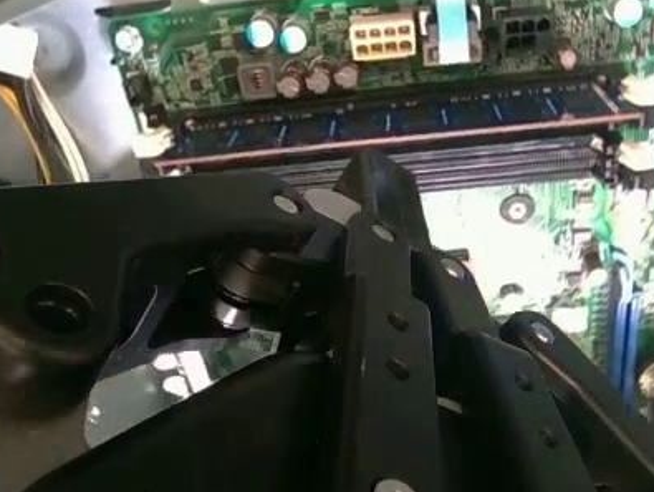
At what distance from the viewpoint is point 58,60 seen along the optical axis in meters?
0.220

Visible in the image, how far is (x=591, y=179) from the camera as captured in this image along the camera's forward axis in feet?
0.709

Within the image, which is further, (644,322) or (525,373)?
(644,322)

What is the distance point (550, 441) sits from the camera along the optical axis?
0.082 metres

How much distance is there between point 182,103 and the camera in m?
0.212

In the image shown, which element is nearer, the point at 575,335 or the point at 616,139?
the point at 616,139

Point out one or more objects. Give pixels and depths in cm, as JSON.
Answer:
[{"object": "ram", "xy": [391, 116], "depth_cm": 18.7}]

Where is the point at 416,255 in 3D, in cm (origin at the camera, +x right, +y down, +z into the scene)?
(1.7, 0.2, 12.3)

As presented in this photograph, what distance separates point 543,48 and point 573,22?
0.014m

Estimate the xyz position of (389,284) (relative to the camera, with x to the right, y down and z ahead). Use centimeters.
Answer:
(1.0, 0.6, 10.2)

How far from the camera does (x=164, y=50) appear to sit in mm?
204

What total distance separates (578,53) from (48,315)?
17.3 cm

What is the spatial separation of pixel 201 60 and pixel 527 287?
0.141 metres

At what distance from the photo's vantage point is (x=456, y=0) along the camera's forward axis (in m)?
0.172

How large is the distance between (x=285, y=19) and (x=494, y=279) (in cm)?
11.9

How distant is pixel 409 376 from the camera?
0.082 m

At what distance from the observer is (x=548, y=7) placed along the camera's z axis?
18.6 centimetres

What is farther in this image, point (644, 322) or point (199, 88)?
point (644, 322)
